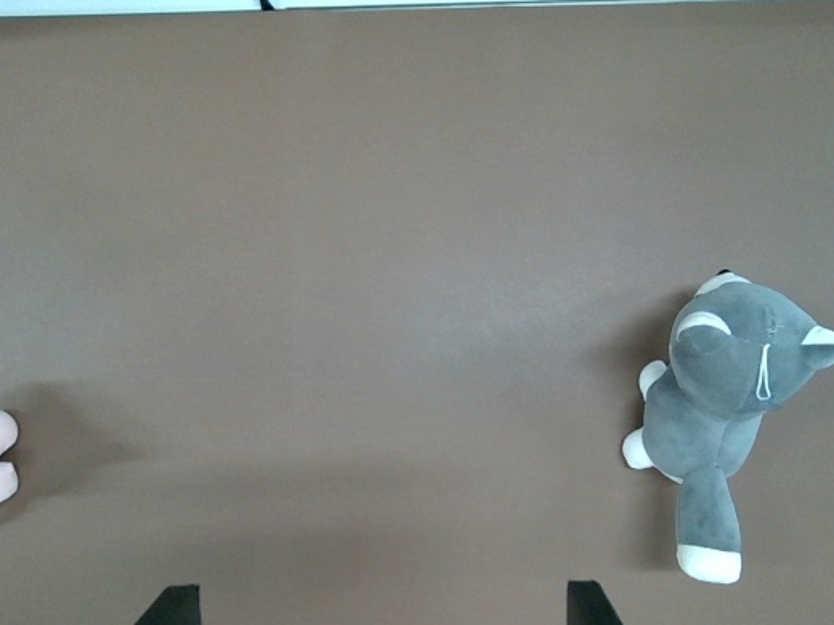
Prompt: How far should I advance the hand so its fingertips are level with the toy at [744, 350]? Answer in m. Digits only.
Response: 0.33

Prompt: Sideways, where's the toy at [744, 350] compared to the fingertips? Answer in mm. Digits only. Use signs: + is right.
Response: 269

